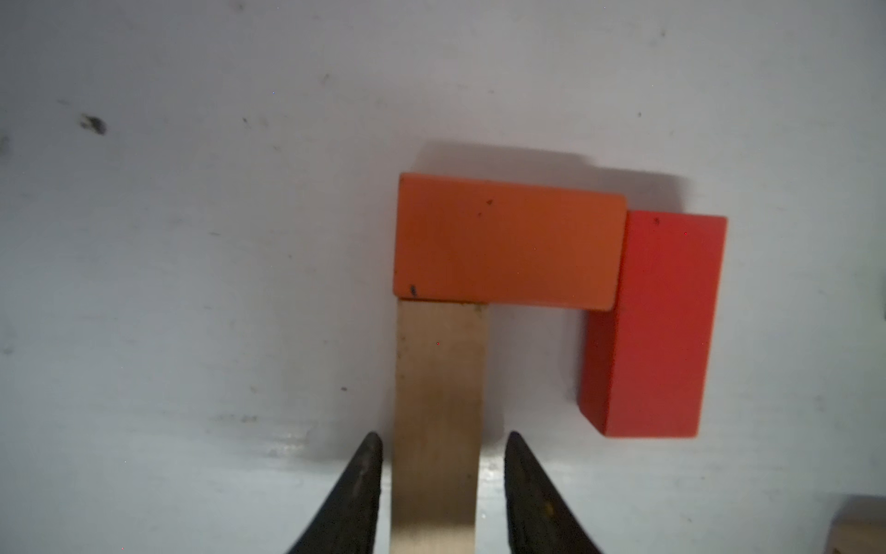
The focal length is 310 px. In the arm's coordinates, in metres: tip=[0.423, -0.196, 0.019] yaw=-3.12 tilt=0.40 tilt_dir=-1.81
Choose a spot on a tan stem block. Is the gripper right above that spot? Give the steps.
Tan stem block: pixel (439, 408)
Where the gripper would land: (441, 446)
Gap right in the picture ≈ -0.002 m
Gap up in the picture ≈ 0.016 m
Picture right, in the arm's axes = (cos(yaw), sin(yaw)) = (cos(-3.12), sin(-3.12)) = (-1.000, -0.022)
Picture up, in the arm's axes = (-sin(yaw), cos(yaw)) = (0.022, -1.000)
Move = gap right × picture right + gap up × picture up = -0.002 × (-1.000, -0.022) + 0.016 × (0.022, -1.000) = (0.002, -0.016) m
Goal = tip + move = (0.423, -0.196) + (0.002, -0.016) = (0.425, -0.212) m
Distance to move = √(0.002² + (-0.016)²) = 0.016 m
Lined up (within 0.02 m)? 0.016 < 0.02, so yes
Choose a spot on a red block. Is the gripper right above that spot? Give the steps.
Red block: pixel (652, 326)
Where the gripper would land: (441, 446)
Gap right in the picture ≈ 0.057 m
Gap up in the picture ≈ 0.037 m
Picture right, in the arm's axes = (cos(yaw), sin(yaw)) = (cos(-3.12), sin(-3.12)) = (-1.000, -0.022)
Picture up, in the arm's axes = (-sin(yaw), cos(yaw)) = (0.022, -1.000)
Move = gap right × picture right + gap up × picture up = 0.057 × (-1.000, -0.022) + 0.037 × (0.022, -1.000) = (-0.056, -0.038) m
Goal = tip + move = (0.423, -0.196) + (-0.056, -0.038) = (0.367, -0.234) m
Distance to move = √((-0.056)² + (-0.038)²) = 0.068 m
Lined up (within 0.02 m)? 0.068 ≥ 0.02, so no
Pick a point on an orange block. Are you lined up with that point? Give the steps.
Orange block: pixel (508, 242)
Where the gripper would land: (441, 446)
Gap right in the picture ≈ 0.016 m
Gap up in the picture ≈ 0.058 m
Picture right, in the arm's axes = (cos(yaw), sin(yaw)) = (cos(-3.12), sin(-3.12)) = (-1.000, -0.022)
Picture up, in the arm's axes = (-sin(yaw), cos(yaw)) = (0.022, -1.000)
Move = gap right × picture right + gap up × picture up = 0.016 × (-1.000, -0.022) + 0.058 × (0.022, -1.000) = (-0.015, -0.058) m
Goal = tip + move = (0.423, -0.196) + (-0.015, -0.058) = (0.408, -0.254) m
Distance to move = √((-0.015)² + (-0.058)²) = 0.060 m
Lined up (within 0.02 m)? 0.060 ≥ 0.02, so no
